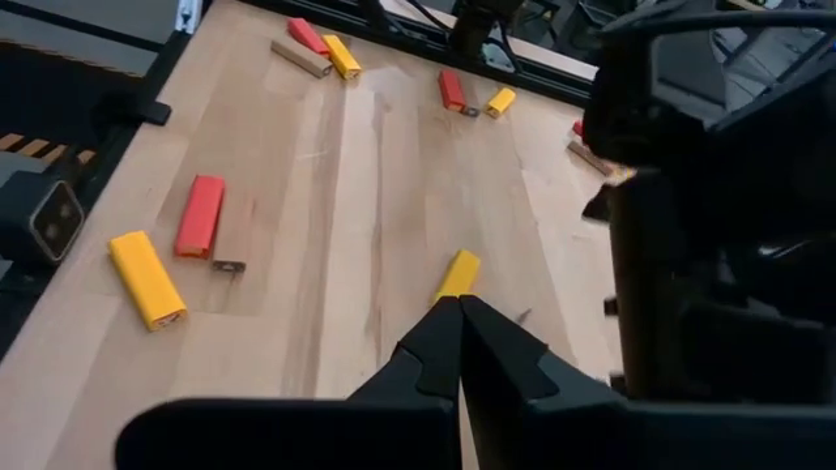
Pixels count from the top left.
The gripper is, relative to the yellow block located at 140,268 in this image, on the right.
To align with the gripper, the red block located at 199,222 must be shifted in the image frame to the right.
